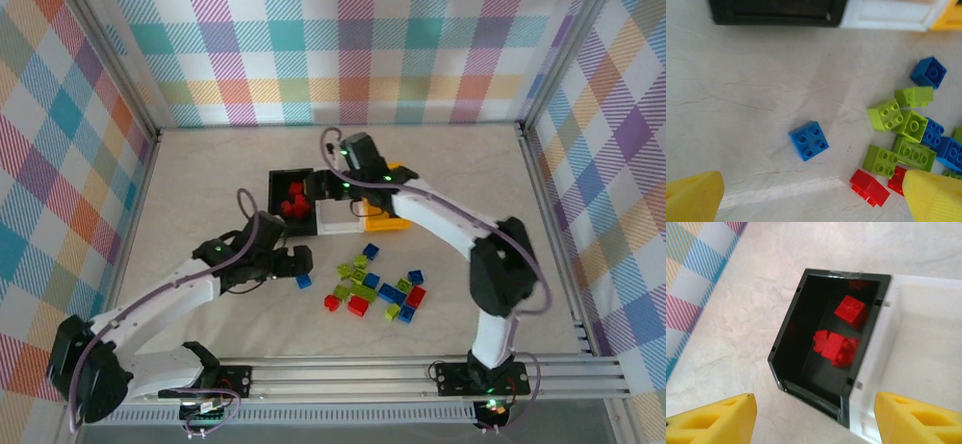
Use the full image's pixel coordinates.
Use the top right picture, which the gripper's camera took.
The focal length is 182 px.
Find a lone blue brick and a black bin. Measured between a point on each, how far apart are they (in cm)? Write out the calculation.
Lone blue brick: pixel (808, 140), depth: about 18.5 cm
Black bin: pixel (772, 11), depth: about 16.0 cm
Offset across the image: about 12.2 cm
Depth offset = 18.5 - 16.0 = 2.5 cm
Straight-line distance = sqrt(offset across the image^2 + depth offset^2) = sqrt(12.2^2 + 2.5^2) = 12.5 cm
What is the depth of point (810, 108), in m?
0.21
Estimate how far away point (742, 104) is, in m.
0.18
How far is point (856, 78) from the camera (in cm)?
22.5
